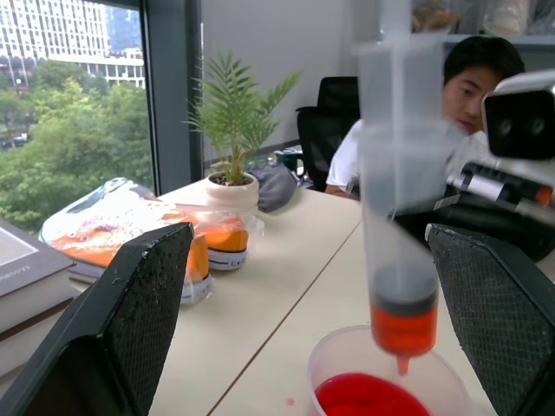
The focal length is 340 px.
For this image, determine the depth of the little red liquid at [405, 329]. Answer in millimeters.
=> 187 mm.
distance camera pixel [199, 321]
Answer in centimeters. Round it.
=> 37 cm.
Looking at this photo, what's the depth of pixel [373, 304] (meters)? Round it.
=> 0.20 m.
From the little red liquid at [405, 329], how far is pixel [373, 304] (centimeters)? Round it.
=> 2 cm.
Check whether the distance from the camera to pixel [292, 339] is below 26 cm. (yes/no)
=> No.
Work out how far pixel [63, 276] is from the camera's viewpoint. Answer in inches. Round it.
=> 11 in.
